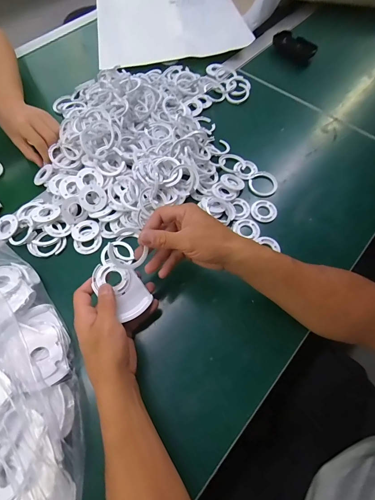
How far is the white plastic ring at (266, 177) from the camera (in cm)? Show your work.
Opposite edges: (248, 184), (277, 184)
Physical size ≈ 5.3 cm
Apparent size = 277 − 248 = 29 px
Focal length ≈ 270 px
Depth = focal length × physical size ÷ apparent size = 270 × 5.3 ÷ 29 = 49.3 cm
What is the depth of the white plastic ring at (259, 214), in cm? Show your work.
Opposite edges: (250, 211), (277, 211)
Physical size ≈ 4.6 cm
Apparent size = 277 − 250 = 27 px
Depth = focal length × physical size ÷ apparent size = 270 × 4.6 ÷ 27 = 46.0 cm
